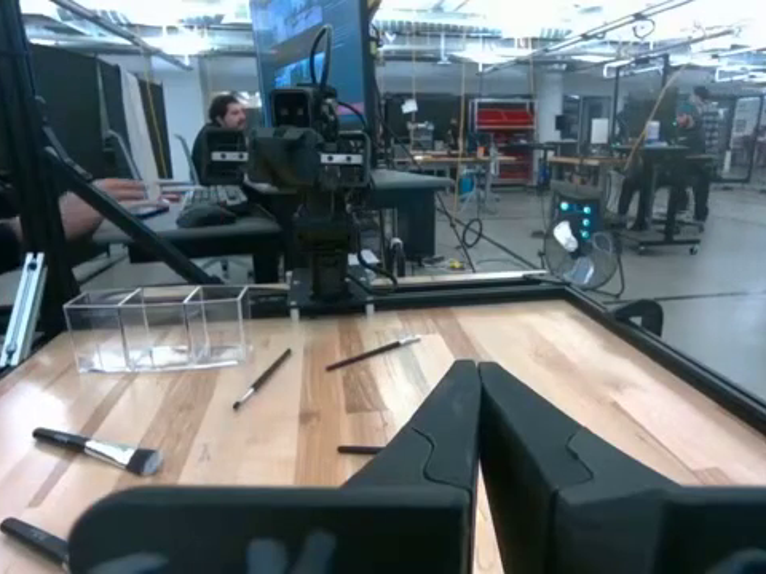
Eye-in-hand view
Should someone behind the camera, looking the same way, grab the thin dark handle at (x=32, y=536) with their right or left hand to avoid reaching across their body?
left
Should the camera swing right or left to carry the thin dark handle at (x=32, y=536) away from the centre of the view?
right
